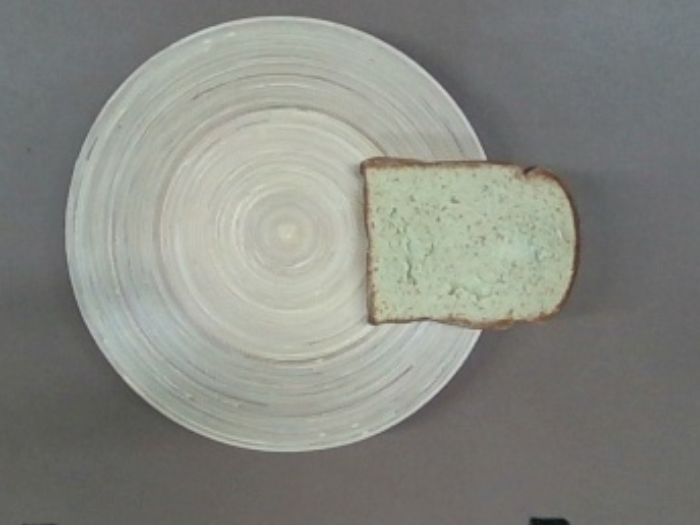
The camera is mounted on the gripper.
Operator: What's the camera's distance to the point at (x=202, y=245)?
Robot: 57.3 centimeters
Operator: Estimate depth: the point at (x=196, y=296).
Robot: 57.9 centimeters
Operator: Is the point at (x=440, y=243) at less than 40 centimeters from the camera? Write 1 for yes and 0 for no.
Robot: 0
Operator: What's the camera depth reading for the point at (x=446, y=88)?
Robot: 55.8 centimeters
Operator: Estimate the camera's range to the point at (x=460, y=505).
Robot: 61.3 centimeters
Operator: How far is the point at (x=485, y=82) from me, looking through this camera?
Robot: 55.5 centimeters
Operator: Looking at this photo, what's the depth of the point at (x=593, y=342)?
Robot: 58.5 centimeters
